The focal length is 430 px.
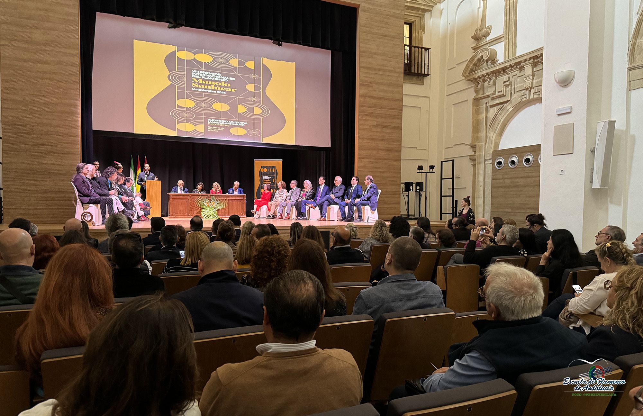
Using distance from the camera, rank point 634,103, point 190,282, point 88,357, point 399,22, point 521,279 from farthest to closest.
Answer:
point 399,22
point 634,103
point 190,282
point 521,279
point 88,357

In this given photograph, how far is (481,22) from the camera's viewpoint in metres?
10.8

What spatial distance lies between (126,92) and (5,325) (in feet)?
25.8

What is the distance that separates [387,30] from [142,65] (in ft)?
18.3

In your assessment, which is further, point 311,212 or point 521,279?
point 311,212

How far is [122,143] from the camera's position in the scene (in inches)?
439

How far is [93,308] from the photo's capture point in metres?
1.40

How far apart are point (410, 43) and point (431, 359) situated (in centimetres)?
1196

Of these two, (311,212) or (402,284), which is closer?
(402,284)

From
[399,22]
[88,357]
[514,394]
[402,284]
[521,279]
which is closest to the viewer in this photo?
[88,357]

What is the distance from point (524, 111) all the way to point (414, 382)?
31.8ft

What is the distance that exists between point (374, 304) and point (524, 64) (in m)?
9.34

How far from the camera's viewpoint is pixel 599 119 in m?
5.75

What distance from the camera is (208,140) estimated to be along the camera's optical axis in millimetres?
9352

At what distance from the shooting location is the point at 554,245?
318cm

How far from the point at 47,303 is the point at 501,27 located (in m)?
11.2

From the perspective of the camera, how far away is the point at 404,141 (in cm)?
1223

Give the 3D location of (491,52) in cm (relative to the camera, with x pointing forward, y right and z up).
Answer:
(1034, 406, 371)

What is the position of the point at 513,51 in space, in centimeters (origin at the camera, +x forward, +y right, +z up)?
(980, 435, 354)

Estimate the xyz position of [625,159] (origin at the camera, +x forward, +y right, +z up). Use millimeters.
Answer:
(5594, 3936, 622)

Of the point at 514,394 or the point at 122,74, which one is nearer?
the point at 514,394

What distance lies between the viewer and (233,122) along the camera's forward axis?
951cm

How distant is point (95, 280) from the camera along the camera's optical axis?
140 centimetres
